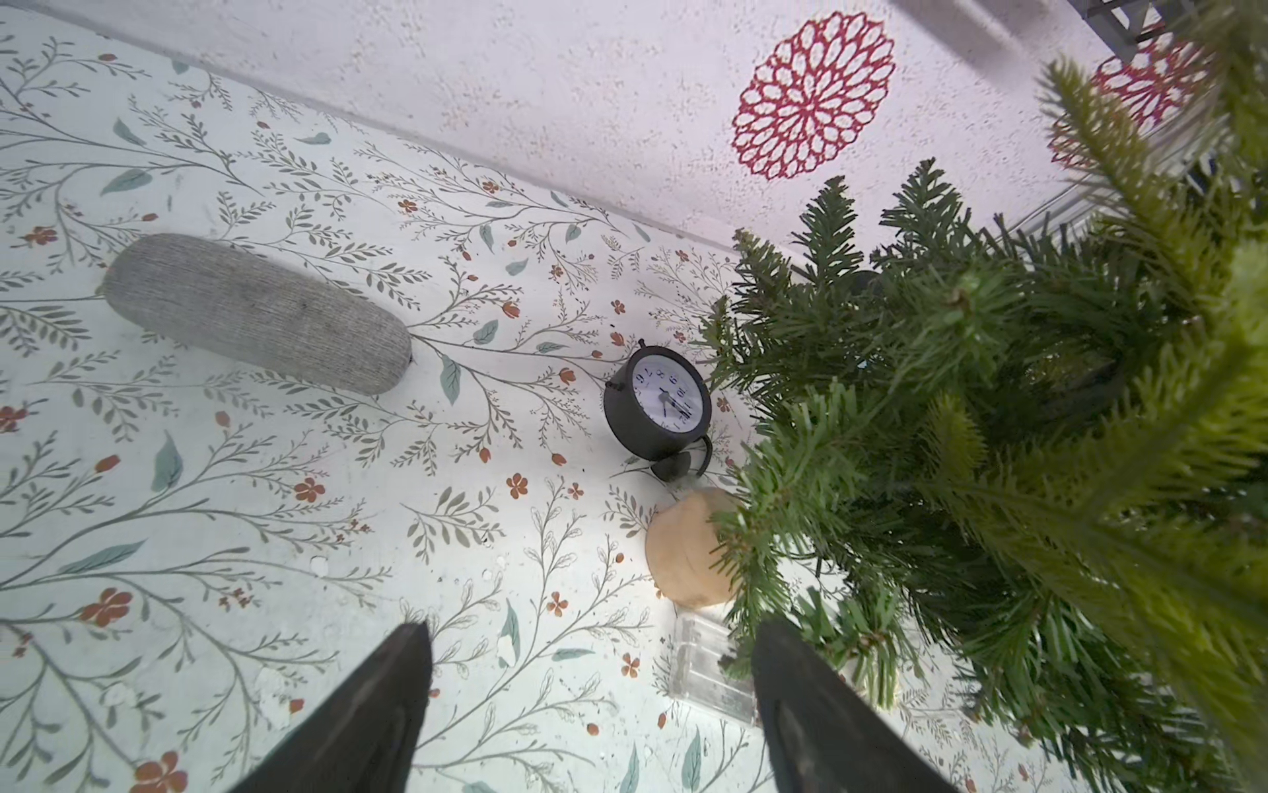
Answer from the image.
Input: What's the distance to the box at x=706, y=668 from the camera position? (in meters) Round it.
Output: It's about 0.31 meters away.
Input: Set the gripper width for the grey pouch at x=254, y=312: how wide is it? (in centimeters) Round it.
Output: Around 6 centimeters across.
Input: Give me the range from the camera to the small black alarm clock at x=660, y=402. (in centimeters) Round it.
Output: 36 centimeters.
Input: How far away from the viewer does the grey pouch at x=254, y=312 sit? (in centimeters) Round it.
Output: I'd say 26 centimeters.
